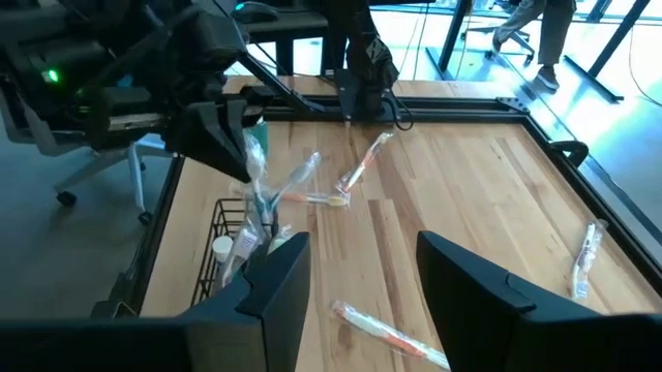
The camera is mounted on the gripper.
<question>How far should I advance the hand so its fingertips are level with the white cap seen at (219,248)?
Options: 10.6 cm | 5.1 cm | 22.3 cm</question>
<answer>22.3 cm</answer>
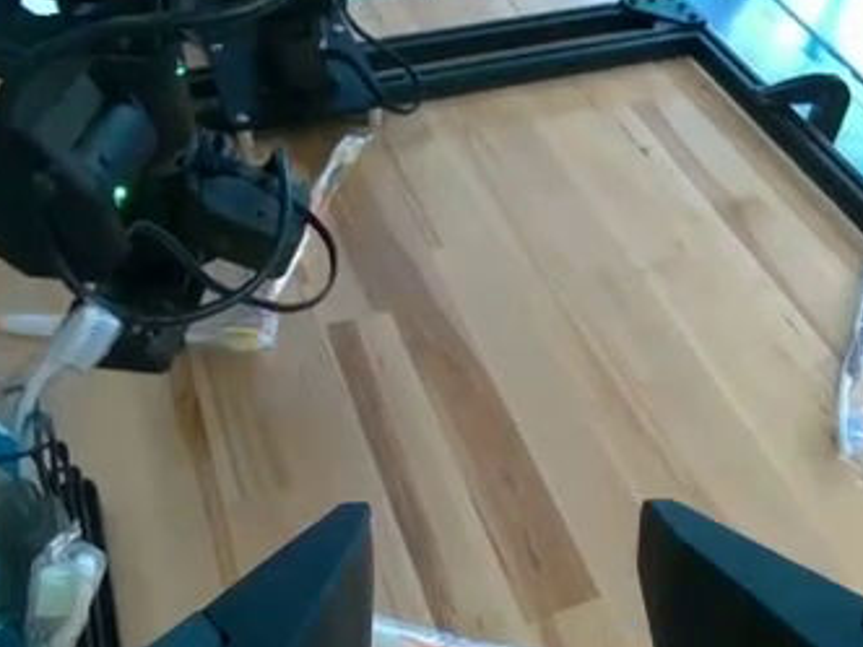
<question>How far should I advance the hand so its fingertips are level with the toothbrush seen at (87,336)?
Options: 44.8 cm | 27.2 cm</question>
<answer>27.2 cm</answer>
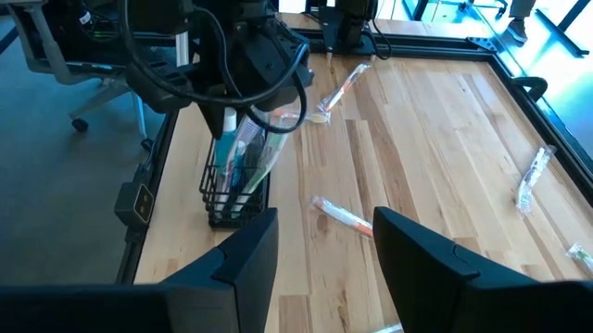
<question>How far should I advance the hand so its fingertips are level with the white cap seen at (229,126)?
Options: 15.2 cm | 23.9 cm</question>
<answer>23.9 cm</answer>
